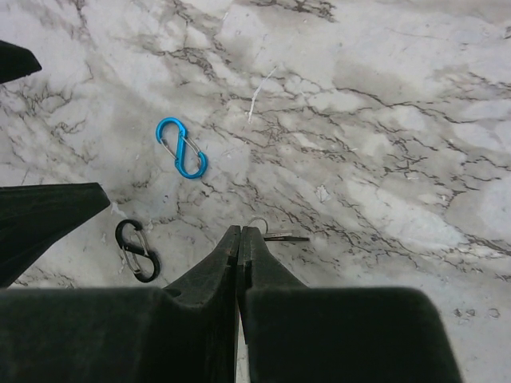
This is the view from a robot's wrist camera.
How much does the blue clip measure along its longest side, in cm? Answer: 5.2
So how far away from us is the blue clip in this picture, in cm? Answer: 22.8
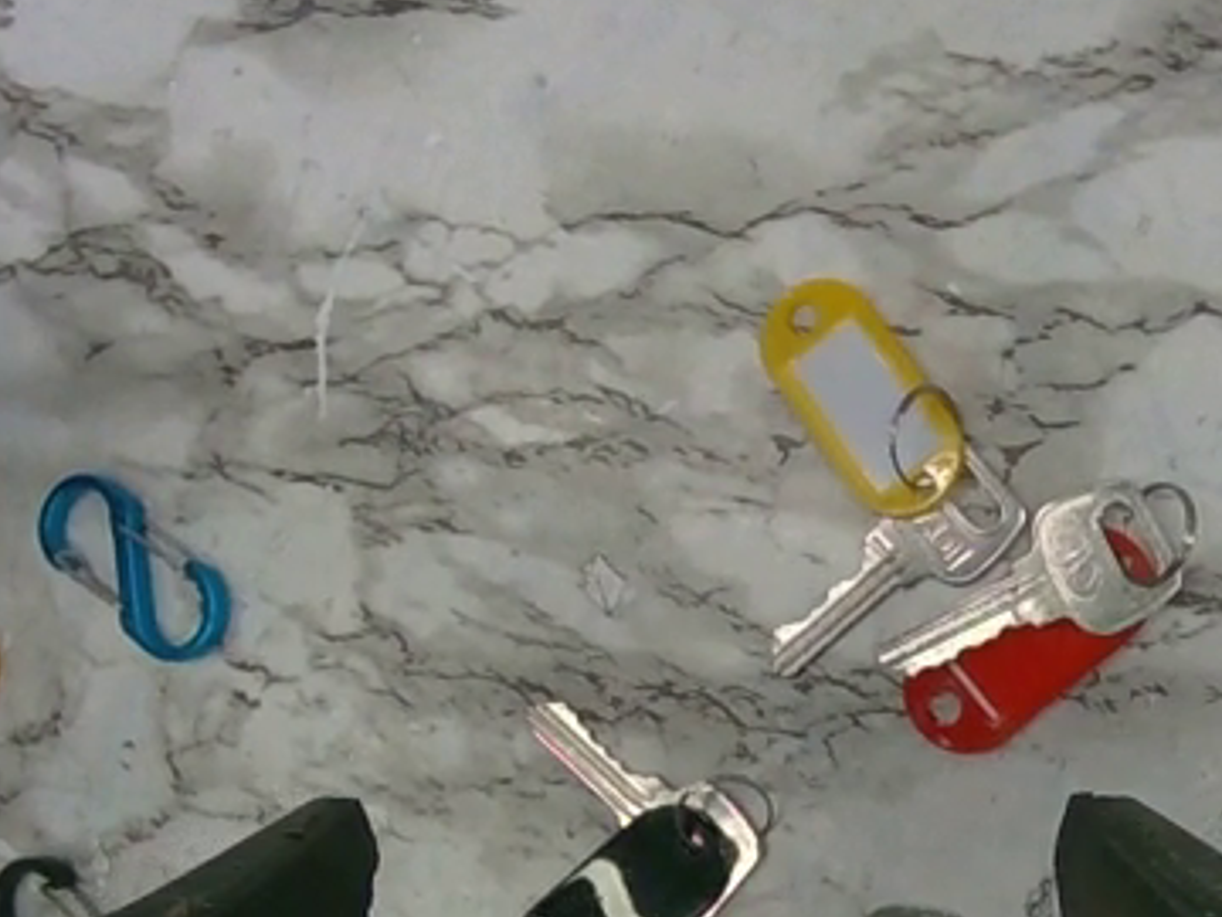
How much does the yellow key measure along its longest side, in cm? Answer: 4.8
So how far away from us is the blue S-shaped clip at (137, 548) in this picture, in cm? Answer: 27.9
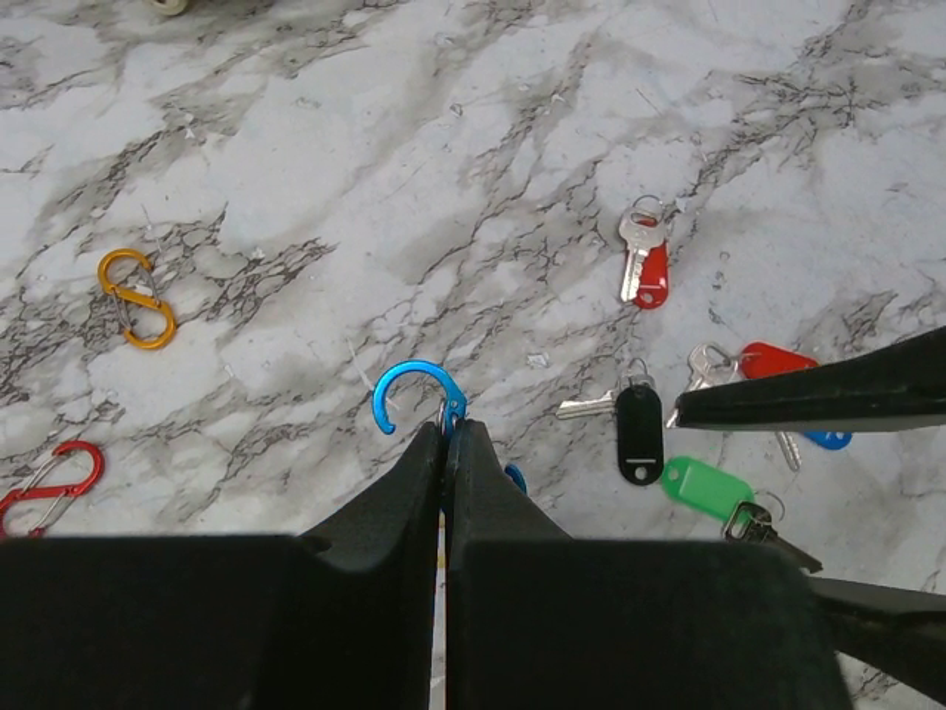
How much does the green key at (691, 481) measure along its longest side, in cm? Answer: 3.9
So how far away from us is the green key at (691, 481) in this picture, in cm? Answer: 28.1
